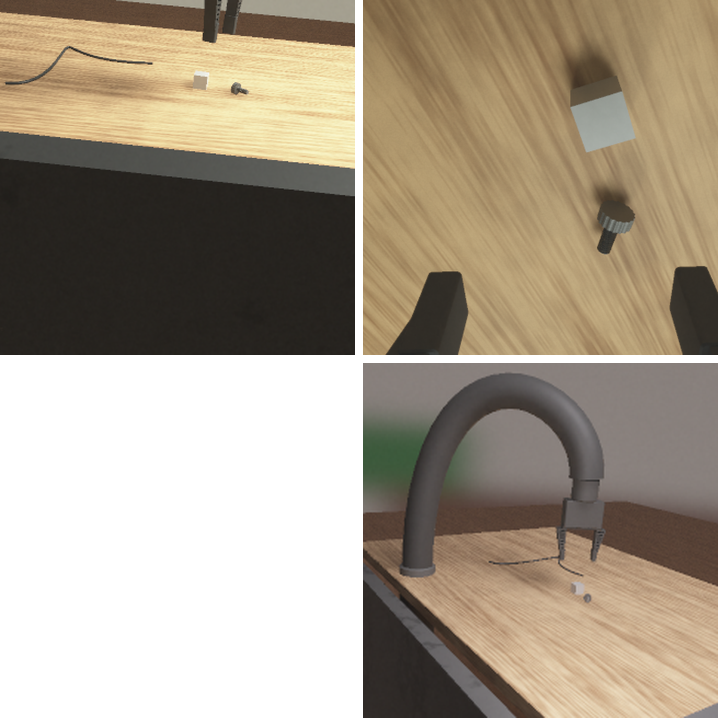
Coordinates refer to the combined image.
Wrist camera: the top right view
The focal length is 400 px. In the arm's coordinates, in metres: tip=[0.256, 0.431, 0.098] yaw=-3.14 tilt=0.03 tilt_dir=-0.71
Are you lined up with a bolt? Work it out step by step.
Bolt: at (613, 223)
Going straight down, the gripper lands at: (570, 156)
Gap right in the image ~ 0.022 m
Gap up in the image ~ -0.029 m
Image right, in the arm's axes = (cos(yaw), sin(yaw)) = (cos(-3.14), sin(-3.14)) = (-1.000, -0.002)
Image up, in the arm's axes = (-sin(yaw), cos(yaw)) = (0.002, -1.000)
Move = gap right * image right + gap up * image up = 0.022 * (-1.000, -0.002) + (-0.029) * (0.002, -1.000) = (-0.022, 0.029) m
Target = tip + move = (0.256, 0.431) + (-0.022, 0.029) = (0.234, 0.460) m
Distance to move = sqrt((-0.022)**2 + 0.029**2) = 0.036 m
Lined up (within 0.02 m)? 0.036 >= 0.02, so no
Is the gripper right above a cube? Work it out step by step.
Cube: at (601, 114)
Going straight down, the gripper lands at: (570, 156)
Gap right in the image ~ 0.014 m
Gap up in the image ~ 0.033 m
Image right, in the arm's axes = (cos(yaw), sin(yaw)) = (cos(-3.14), sin(-3.14)) = (-1.000, -0.002)
Image up, in the arm's axes = (-sin(yaw), cos(yaw)) = (0.002, -1.000)
Move = gap right * image right + gap up * image up = 0.014 * (-1.000, -0.002) + 0.033 * (0.002, -1.000) = (-0.014, -0.033) m
Target = tip + move = (0.256, 0.431) + (-0.014, -0.033) = (0.242, 0.398) m
Distance to move = sqrt((-0.014)**2 + (-0.033)**2) = 0.036 m
Lined up (within 0.02 m)? 0.036 >= 0.02, so no
